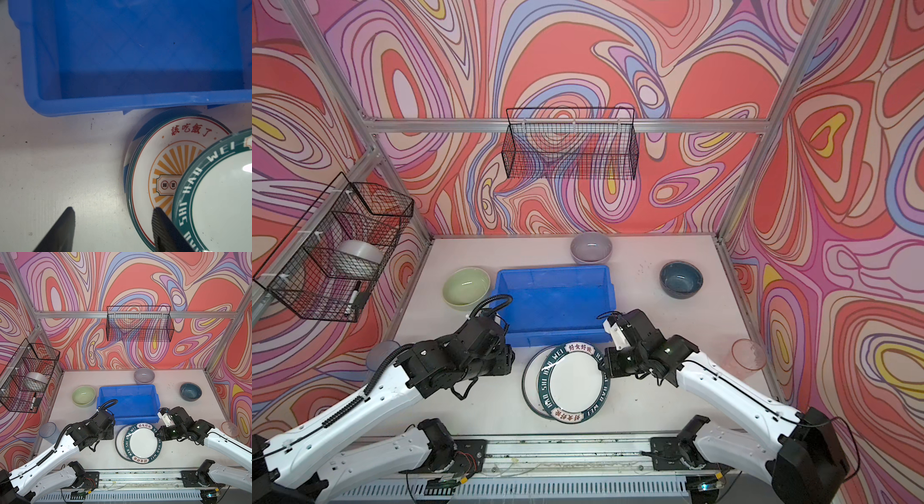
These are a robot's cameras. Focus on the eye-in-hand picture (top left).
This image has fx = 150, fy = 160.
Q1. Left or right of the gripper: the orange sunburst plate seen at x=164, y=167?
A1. right

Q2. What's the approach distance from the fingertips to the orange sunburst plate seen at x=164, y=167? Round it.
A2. about 0.12 m

